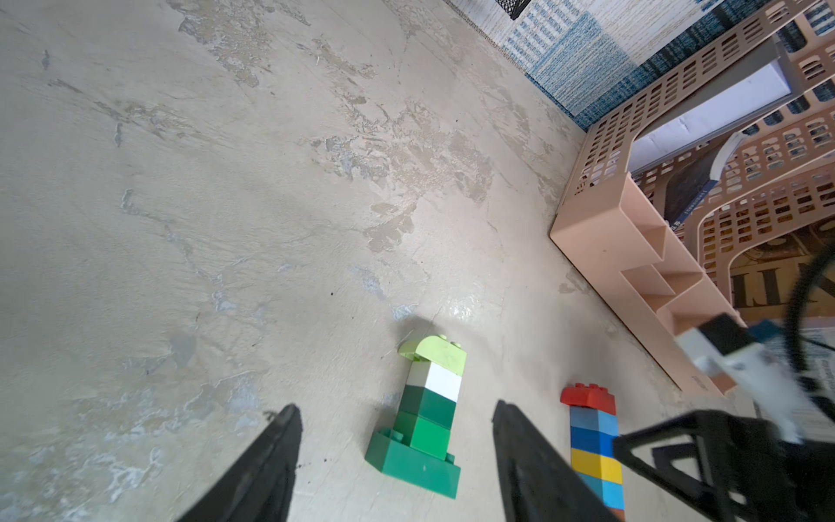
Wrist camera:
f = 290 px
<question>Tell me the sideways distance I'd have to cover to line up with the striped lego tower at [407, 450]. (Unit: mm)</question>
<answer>right by 2</answer>
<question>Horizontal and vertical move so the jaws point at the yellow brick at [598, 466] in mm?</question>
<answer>right by 186, then down by 207</answer>
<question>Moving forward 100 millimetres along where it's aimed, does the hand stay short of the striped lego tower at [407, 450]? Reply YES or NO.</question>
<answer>NO</answer>
